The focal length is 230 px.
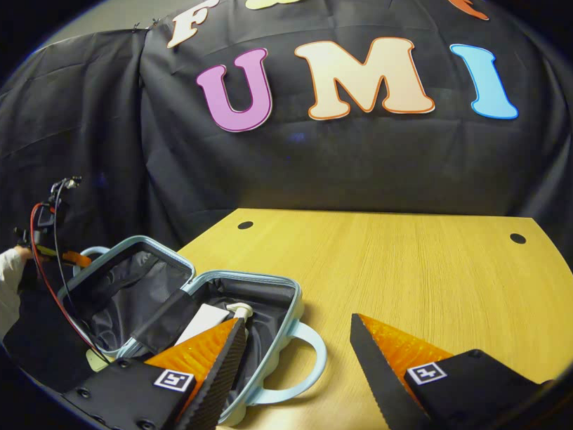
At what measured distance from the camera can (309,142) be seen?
2.281 feet

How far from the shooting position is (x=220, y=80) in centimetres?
68.2

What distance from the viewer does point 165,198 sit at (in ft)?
3.387

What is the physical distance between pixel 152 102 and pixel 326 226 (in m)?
1.045

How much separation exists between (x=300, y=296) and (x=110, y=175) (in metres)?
0.971

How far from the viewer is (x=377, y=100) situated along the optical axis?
55.2 cm

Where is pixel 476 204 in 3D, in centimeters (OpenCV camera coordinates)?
(62.8, -4.6, 55.4)

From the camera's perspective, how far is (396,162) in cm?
62.0

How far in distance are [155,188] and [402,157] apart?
110.4cm

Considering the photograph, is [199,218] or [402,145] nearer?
[402,145]

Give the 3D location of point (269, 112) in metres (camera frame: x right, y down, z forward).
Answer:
(-0.058, -0.387, 0.685)

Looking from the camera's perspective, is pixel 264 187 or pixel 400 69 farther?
pixel 264 187

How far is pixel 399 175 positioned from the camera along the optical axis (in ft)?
2.089

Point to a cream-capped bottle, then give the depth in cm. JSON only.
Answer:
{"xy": [239, 310], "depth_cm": 36.8}

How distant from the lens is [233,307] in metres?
0.378

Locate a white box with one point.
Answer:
[203, 319]

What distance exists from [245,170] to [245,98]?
0.309 metres

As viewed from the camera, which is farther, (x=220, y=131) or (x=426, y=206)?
(x=220, y=131)

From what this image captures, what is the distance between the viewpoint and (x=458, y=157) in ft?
1.721

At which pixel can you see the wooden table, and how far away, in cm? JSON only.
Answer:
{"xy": [420, 266], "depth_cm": 43.3}
